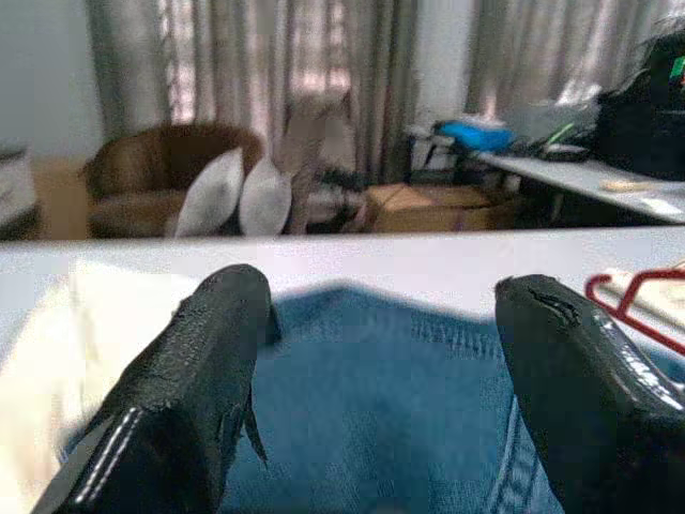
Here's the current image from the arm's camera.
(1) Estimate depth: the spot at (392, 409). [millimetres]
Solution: 159
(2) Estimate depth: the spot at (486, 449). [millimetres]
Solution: 148
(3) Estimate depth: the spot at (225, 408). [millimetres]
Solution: 71
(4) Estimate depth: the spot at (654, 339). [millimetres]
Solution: 432
